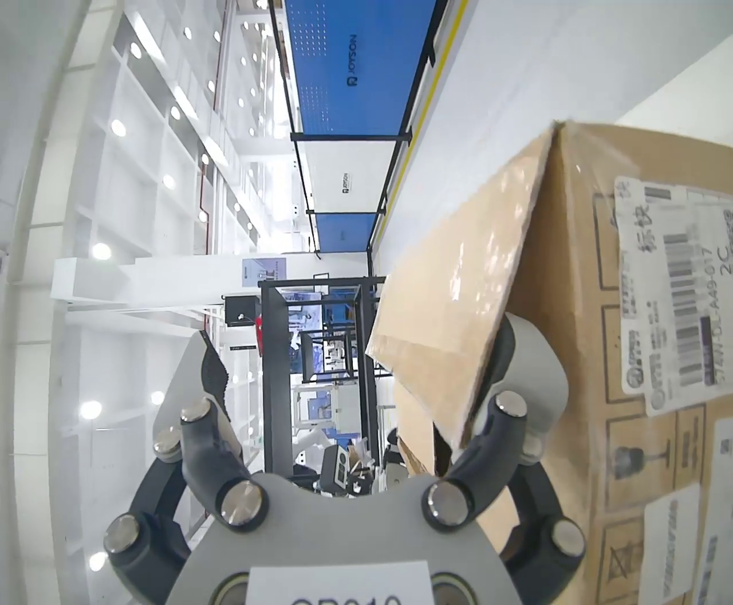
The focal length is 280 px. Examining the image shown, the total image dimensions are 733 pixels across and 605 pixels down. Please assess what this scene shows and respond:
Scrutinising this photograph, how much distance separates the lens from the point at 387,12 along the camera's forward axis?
1.605 meters

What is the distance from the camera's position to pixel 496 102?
4.307 feet

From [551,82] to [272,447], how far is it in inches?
62.69

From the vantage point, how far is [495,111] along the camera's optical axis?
52.46 inches

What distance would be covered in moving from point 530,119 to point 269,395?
1460mm

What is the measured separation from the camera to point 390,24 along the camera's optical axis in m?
1.672

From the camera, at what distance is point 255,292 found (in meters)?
3.618

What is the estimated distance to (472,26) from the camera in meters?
1.445

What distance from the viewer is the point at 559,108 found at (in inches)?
36.79

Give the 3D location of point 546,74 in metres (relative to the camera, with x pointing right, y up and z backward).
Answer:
(0.727, 0.885, -0.976)

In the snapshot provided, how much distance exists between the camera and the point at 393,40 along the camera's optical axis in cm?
177.3

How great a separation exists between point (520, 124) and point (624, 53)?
0.492 metres

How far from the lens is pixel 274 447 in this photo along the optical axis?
2.723 ft

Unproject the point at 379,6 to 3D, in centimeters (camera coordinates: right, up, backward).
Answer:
(14.4, 184.4, -156.9)

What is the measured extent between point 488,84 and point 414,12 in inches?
32.11

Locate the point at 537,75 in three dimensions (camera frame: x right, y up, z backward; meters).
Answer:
(0.724, 0.919, -1.021)

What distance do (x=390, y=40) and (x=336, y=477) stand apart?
8.135 ft
